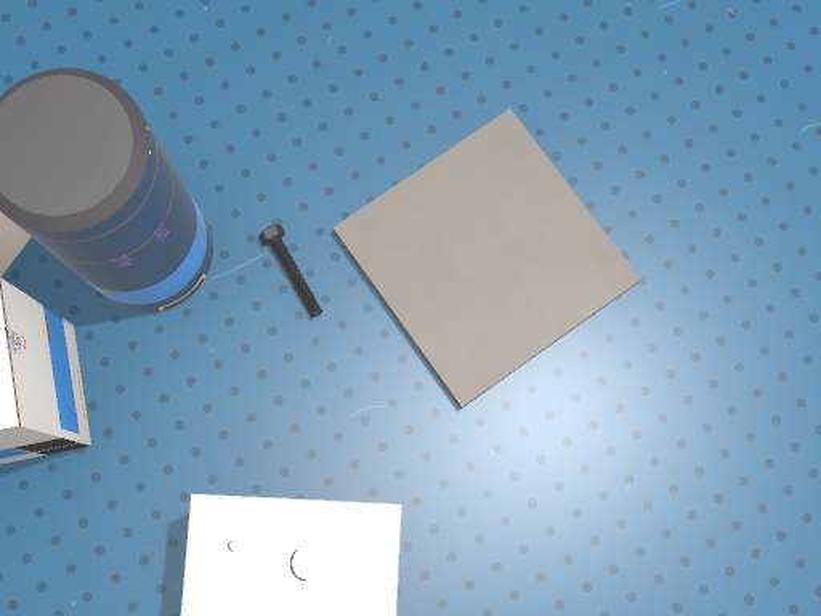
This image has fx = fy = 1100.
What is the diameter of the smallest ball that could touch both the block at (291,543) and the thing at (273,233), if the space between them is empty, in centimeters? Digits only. 7.5
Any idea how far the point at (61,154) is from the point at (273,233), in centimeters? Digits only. 13.5
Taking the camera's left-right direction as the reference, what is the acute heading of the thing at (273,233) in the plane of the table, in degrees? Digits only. 60
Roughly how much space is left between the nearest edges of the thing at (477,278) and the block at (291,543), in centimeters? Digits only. 4.7
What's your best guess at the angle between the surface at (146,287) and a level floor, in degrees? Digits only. 90
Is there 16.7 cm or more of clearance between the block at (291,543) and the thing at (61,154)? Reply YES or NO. NO
